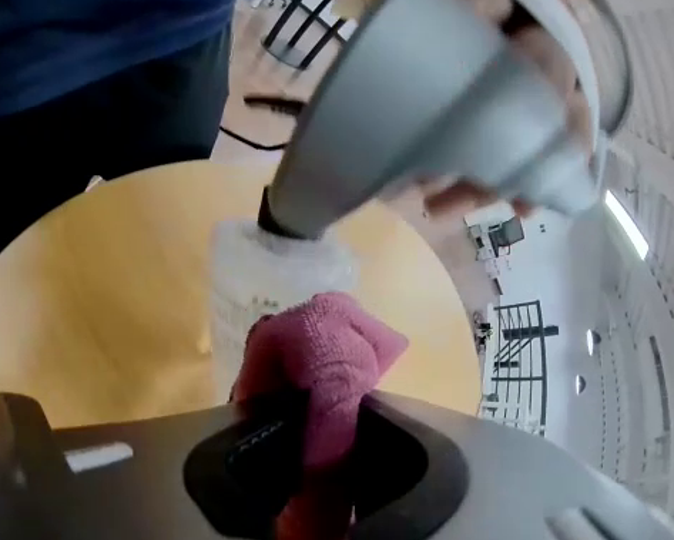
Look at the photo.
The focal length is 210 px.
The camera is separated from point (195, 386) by 12.6 cm.
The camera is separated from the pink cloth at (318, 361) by 8.8 cm.
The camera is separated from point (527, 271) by 349.3 cm.
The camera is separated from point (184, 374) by 12.5 cm.
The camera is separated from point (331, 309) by 9.8 cm.
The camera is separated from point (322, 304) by 9.9 cm.
